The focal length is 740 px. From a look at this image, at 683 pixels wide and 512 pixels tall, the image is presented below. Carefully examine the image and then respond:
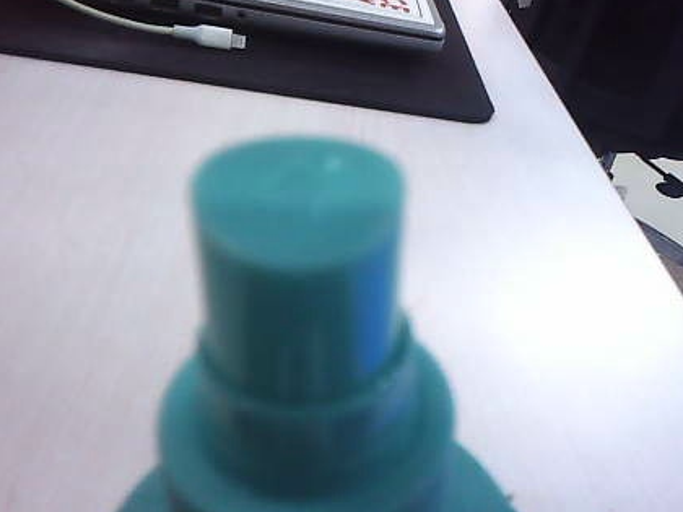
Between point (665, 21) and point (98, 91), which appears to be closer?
point (98, 91)

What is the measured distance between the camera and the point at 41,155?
26.8cm

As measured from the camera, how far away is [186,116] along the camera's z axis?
1.012 feet

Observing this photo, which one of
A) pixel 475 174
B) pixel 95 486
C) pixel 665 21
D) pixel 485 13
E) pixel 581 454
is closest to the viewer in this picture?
pixel 95 486

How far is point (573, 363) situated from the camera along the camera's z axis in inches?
8.63

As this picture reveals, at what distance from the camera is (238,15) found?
372mm

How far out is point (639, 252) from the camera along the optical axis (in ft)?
0.903

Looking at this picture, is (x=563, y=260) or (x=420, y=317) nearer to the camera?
(x=420, y=317)

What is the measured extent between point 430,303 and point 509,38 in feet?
0.920

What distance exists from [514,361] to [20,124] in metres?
0.198

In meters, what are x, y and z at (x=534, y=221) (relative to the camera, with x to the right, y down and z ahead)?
(0.075, -0.013, 0.282)

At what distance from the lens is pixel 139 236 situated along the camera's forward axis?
0.239 m

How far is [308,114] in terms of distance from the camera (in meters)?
0.327

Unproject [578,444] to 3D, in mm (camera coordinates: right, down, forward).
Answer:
(63, 50, 193)

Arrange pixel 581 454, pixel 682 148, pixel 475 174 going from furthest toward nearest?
1. pixel 682 148
2. pixel 475 174
3. pixel 581 454

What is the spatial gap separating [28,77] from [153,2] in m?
0.083

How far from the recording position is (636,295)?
0.252 m

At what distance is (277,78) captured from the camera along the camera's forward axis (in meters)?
0.345

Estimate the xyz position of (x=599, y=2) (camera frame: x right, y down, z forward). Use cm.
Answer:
(31.3, -30.9, 87.5)

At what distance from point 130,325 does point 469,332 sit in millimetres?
98

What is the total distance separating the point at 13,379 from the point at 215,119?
15.3 centimetres

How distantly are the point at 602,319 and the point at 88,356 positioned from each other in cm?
15.6

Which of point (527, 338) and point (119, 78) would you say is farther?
point (119, 78)
